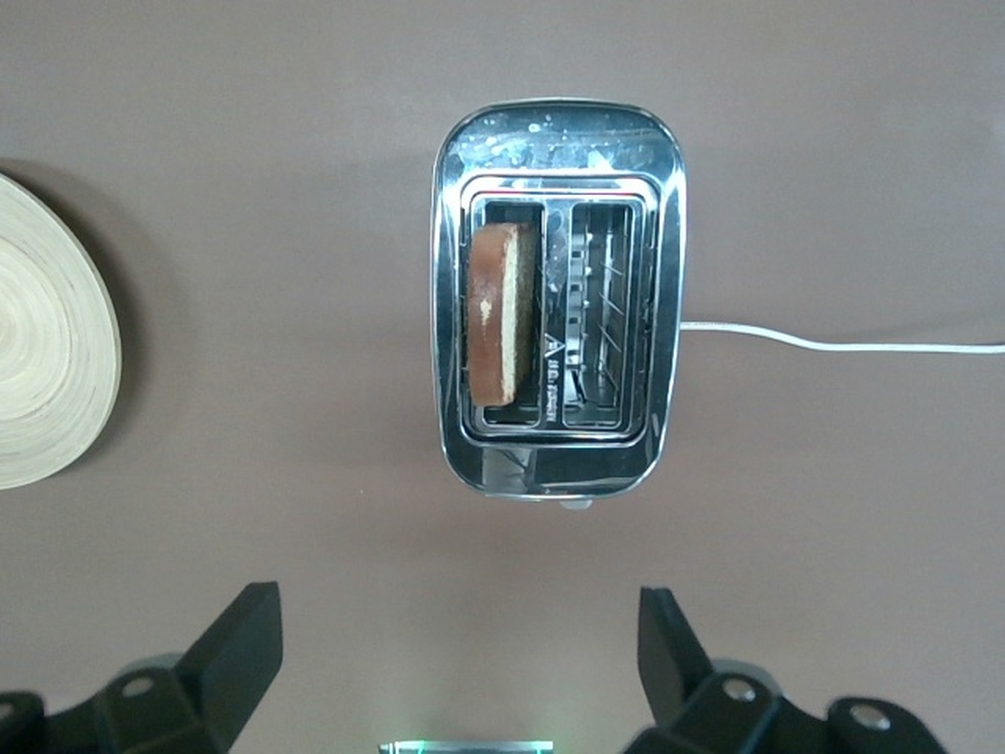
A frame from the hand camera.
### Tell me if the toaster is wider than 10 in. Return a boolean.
False

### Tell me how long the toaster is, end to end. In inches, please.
9.8 in.

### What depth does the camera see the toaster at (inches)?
13.7 in.

